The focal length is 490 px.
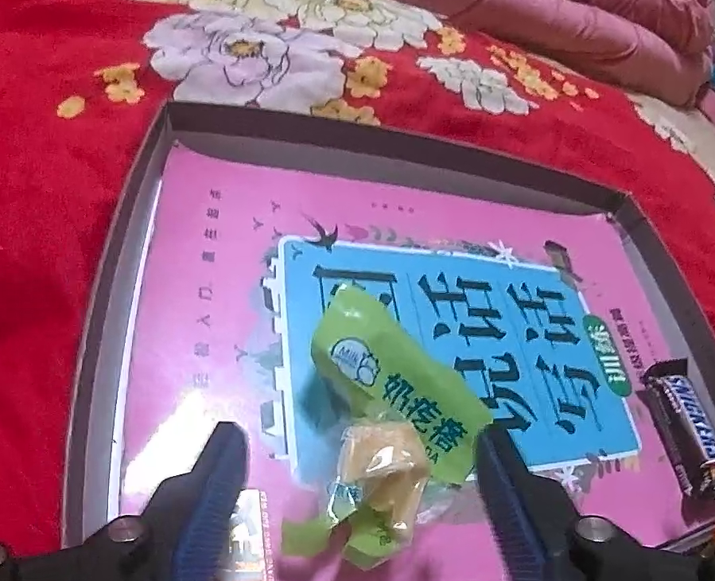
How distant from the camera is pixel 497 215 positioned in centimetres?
28.3

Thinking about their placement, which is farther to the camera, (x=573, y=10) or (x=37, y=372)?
(x=573, y=10)

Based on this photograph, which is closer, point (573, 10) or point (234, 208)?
point (234, 208)

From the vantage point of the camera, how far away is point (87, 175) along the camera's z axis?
0.206 m

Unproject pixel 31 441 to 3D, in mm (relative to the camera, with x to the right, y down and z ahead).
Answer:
(-109, 49, 132)

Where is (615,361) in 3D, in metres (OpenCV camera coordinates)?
(0.138, 0.037, 0.235)

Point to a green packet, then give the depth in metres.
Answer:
(392,398), 0.167 metres

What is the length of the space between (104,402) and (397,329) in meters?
0.105

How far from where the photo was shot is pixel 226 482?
0.100 metres

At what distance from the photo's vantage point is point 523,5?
0.562 metres

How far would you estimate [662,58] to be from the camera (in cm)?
71.4

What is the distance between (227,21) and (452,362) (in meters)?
0.302

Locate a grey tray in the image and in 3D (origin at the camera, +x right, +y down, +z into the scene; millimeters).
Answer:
(102, 318), at (-85, 9, 147)

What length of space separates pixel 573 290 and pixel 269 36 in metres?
0.277

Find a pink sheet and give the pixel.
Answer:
[217,271]

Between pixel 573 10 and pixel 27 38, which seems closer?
pixel 27 38

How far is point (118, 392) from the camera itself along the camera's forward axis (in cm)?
15.2

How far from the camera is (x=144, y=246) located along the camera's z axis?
0.191 metres

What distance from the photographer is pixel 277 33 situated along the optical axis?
333 millimetres

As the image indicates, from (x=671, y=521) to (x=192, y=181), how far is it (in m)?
0.282
